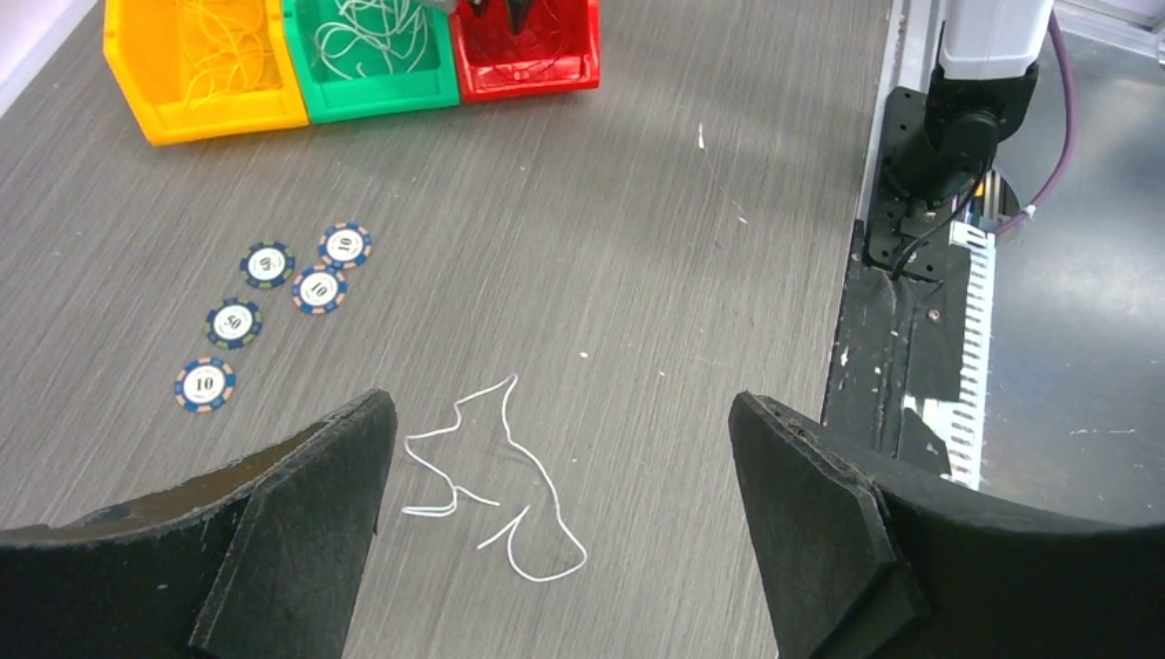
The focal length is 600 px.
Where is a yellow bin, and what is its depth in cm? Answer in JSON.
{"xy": [195, 51], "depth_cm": 51.5}
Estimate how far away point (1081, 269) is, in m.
0.53
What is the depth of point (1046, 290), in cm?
51.7
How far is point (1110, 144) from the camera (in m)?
0.58
